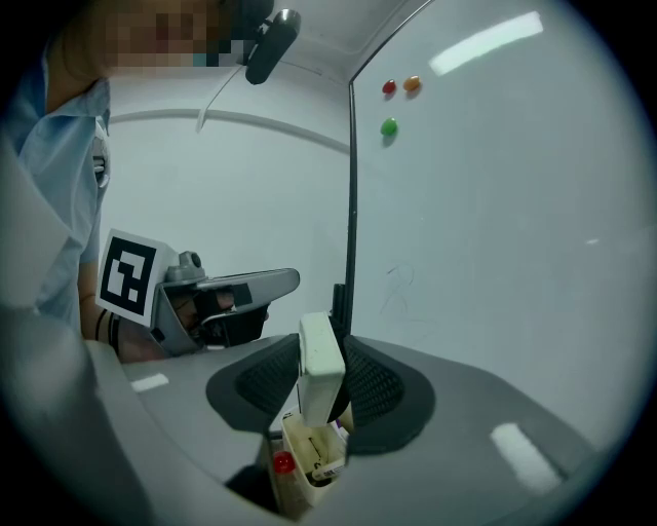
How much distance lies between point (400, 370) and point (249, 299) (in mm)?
125

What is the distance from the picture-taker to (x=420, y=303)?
13.1 cm

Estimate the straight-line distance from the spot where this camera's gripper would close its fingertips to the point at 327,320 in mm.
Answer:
16

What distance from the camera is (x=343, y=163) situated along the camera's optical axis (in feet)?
3.356

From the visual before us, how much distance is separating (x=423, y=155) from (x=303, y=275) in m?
0.758

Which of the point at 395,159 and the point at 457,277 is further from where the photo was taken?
the point at 395,159

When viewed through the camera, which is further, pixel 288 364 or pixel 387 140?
pixel 387 140

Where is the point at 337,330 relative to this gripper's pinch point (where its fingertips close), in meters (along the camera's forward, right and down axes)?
(0.008, 0.014, 0.001)

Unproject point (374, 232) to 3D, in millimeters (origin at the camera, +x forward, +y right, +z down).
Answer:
(199, 60, -38)

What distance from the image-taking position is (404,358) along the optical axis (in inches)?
2.74

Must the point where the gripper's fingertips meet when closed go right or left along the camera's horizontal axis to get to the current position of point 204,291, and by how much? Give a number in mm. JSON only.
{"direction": "left", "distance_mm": 94}

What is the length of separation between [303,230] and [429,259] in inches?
30.80

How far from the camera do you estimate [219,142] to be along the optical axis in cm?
68.7

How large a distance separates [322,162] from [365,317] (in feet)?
3.507

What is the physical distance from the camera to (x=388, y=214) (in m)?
0.178

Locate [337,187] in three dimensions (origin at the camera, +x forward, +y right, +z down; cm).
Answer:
(97.9, 5.9, -49.4)

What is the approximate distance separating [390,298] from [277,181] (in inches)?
35.63

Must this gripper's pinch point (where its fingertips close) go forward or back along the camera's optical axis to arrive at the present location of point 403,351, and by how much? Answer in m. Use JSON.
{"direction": "back", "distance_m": 0.029}

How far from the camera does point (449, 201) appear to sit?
4.42 inches

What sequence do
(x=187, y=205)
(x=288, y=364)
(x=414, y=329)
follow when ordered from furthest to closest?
(x=187, y=205) > (x=414, y=329) > (x=288, y=364)

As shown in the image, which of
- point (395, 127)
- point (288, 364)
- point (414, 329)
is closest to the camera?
point (288, 364)

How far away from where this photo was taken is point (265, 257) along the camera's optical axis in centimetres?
75.7

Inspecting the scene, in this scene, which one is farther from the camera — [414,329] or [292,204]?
[292,204]

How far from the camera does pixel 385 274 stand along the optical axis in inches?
6.89

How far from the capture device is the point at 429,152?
126 mm

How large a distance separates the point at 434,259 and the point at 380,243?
73 millimetres

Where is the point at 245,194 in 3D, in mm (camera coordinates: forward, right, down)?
(742, -445, -359)
